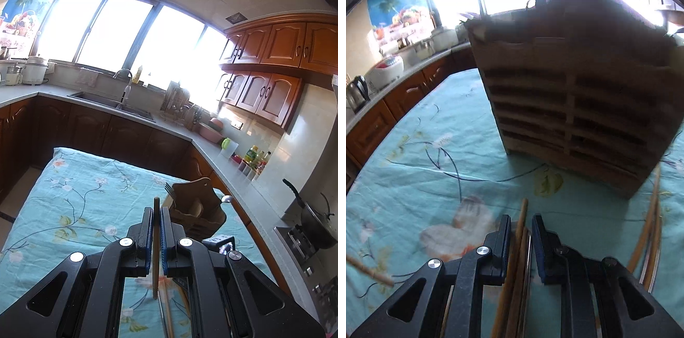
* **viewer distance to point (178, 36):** 145.9 centimeters
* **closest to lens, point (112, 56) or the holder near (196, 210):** the holder near (196, 210)
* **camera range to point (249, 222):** 64.4 centimeters
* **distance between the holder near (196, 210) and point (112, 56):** 190.9 centimeters
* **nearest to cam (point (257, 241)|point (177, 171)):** point (257, 241)
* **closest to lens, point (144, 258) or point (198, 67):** point (144, 258)
